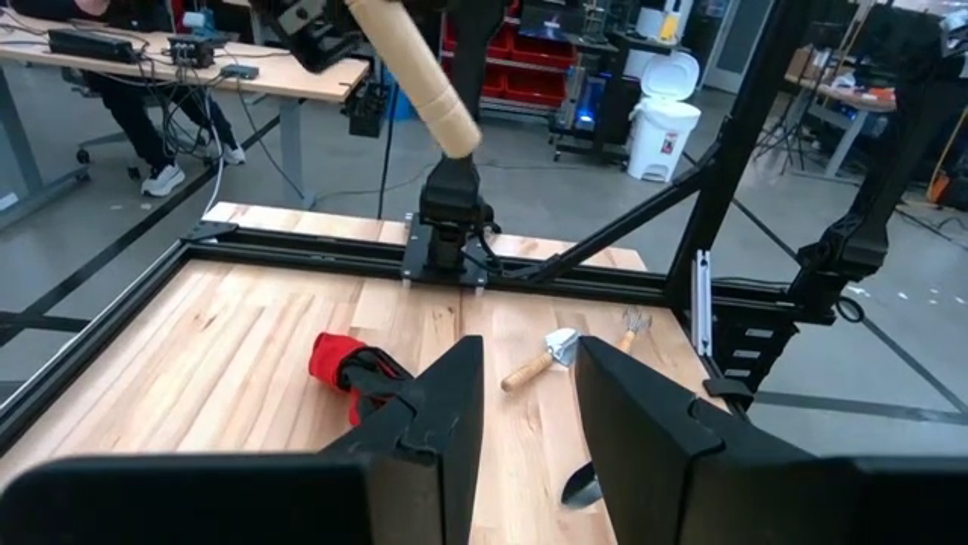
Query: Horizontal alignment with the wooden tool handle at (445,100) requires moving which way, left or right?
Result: left
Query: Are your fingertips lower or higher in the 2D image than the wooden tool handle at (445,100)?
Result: lower
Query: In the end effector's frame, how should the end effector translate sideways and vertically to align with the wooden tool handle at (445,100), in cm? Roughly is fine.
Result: 3 cm left / 5 cm up
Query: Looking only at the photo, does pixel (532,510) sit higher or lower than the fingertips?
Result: lower
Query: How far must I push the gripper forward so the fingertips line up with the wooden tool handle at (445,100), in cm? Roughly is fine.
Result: ~11 cm
